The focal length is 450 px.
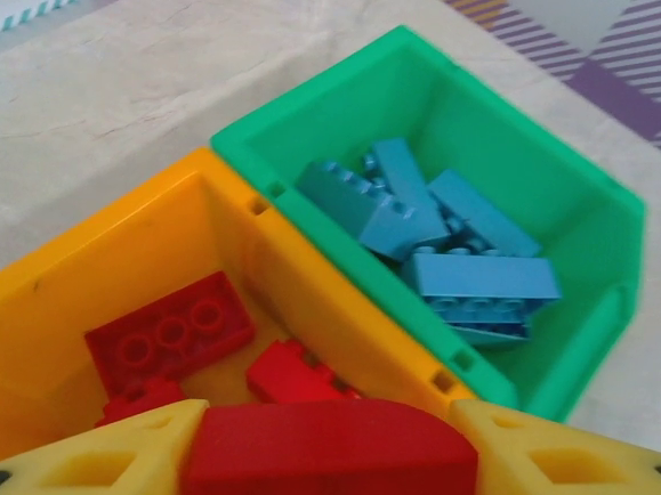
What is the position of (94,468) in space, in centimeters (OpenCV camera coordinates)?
(-3.8, 3.5, 7.0)

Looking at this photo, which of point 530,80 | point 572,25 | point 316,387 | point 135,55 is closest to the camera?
point 316,387

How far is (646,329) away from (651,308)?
0.049ft

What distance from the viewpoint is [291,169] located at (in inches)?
8.15

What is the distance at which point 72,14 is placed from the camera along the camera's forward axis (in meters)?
0.319

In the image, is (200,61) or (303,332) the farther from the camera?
(200,61)

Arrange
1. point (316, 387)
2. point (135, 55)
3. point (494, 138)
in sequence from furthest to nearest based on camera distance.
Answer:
point (135, 55) → point (494, 138) → point (316, 387)

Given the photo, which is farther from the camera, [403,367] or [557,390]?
[557,390]

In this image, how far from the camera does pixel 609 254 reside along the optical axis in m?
0.208

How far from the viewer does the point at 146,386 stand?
176 mm

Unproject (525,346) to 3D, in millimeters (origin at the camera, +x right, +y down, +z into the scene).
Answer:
(95, 48, 217)

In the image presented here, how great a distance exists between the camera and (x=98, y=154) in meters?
0.253

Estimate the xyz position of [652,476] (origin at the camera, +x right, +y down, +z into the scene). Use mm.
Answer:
(44, 32, 61)

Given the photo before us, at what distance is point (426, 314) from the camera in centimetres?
15.1

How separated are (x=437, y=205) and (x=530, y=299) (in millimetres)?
68

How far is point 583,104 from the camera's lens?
1.099 ft

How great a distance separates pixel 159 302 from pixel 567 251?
19.5 centimetres

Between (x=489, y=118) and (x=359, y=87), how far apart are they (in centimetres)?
6.3

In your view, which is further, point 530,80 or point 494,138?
point 530,80

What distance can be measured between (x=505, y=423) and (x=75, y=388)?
7.05 inches

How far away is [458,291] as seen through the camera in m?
0.181

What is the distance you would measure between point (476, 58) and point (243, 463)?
348 mm

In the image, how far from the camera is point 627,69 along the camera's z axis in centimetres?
37.4
